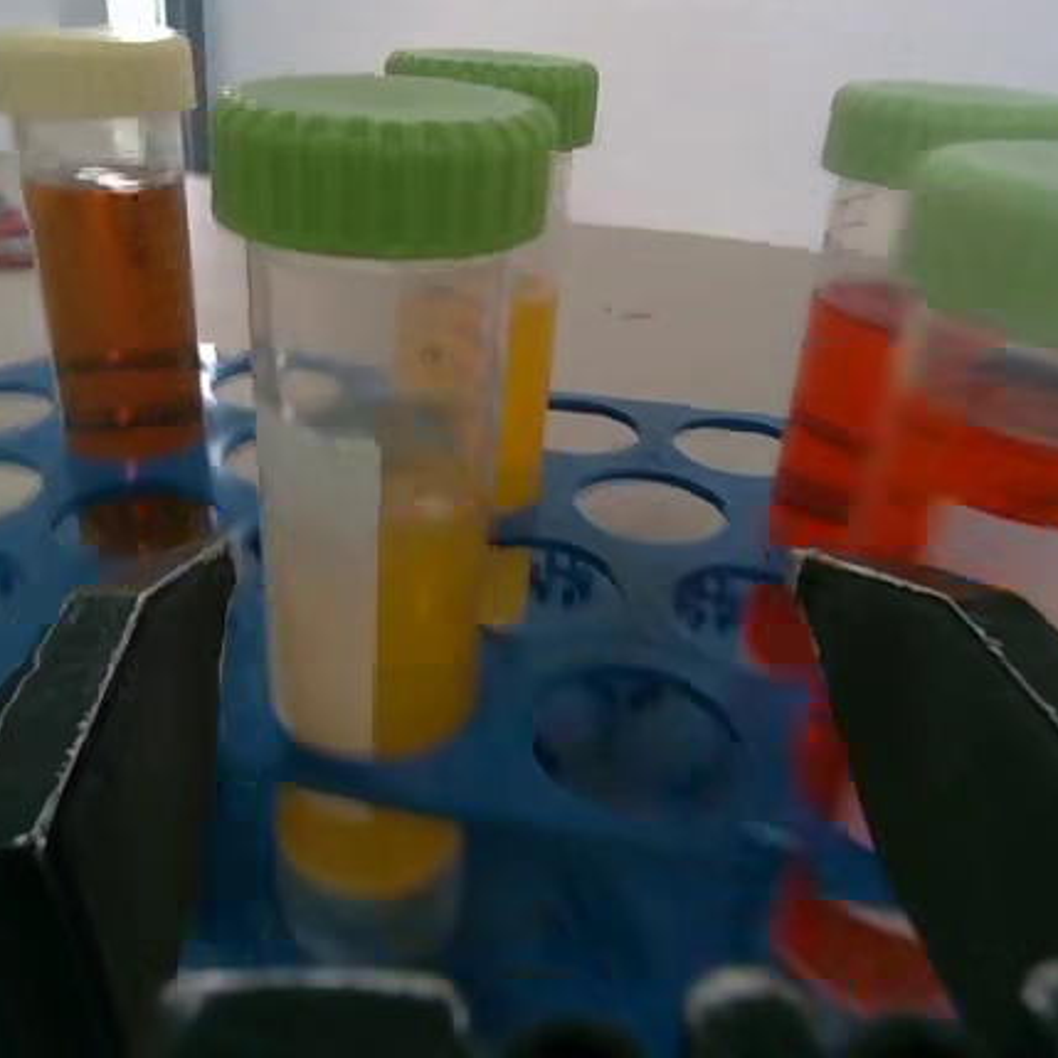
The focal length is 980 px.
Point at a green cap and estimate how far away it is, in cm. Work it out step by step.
Location: (385, 168)
Edges: (215, 155), (549, 179)
Apparent size = sqrt((549 - 215)**2 + (179 - 155)**2) = 335 px
Physical size ~ 3.4 cm
Distance from the camera = focal length * physical size / apparent size = 980 * 3.4 / 335 = 9.9 cm
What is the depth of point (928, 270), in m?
0.097
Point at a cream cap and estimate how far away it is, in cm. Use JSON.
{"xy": [45, 72], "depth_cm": 16.3}
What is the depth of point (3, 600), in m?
0.155
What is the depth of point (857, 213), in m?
0.155
